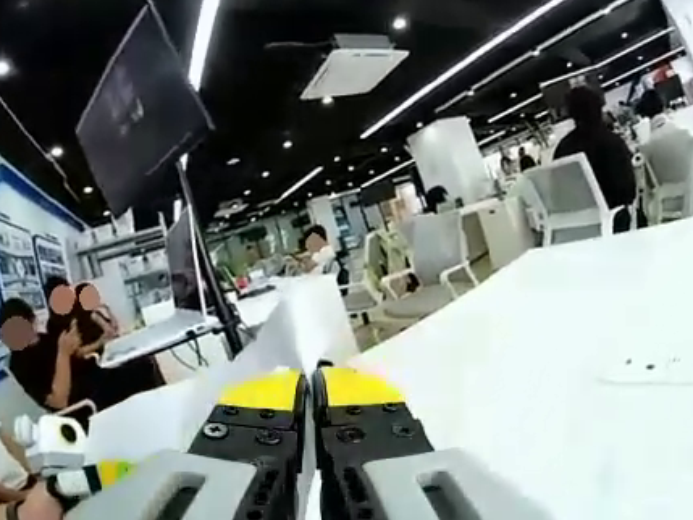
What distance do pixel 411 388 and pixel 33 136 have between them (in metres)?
4.01

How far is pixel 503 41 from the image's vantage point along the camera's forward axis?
3180mm

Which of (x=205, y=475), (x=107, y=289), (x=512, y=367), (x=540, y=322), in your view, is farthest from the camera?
(x=107, y=289)

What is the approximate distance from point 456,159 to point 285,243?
3237 mm

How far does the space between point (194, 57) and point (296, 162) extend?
3.14m

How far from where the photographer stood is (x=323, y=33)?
105.27 inches

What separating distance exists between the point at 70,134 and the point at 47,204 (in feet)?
3.27

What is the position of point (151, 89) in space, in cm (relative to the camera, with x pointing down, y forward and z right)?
(-36.3, 57.8, -42.1)

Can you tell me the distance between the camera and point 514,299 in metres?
0.63

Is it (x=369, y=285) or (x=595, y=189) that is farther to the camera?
(x=369, y=285)

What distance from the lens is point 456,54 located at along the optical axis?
3667 millimetres

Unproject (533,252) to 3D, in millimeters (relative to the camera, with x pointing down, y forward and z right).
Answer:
(-6, 902, 558)

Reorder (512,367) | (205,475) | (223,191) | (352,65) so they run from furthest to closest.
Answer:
(223,191) > (352,65) > (512,367) > (205,475)

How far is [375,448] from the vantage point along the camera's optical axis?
0.08 m

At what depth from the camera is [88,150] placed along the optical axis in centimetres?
80.5

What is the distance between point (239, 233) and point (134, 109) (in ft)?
14.76

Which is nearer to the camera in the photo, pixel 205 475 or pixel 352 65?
pixel 205 475

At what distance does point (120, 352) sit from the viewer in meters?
0.56

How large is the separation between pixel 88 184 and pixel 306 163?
3404 mm

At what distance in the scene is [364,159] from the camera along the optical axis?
5.27 m

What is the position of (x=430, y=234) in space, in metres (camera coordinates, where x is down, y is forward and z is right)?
(-0.181, 2.542, 0.644)

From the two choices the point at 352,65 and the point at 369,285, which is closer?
the point at 369,285

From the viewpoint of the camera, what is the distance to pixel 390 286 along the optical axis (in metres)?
2.39
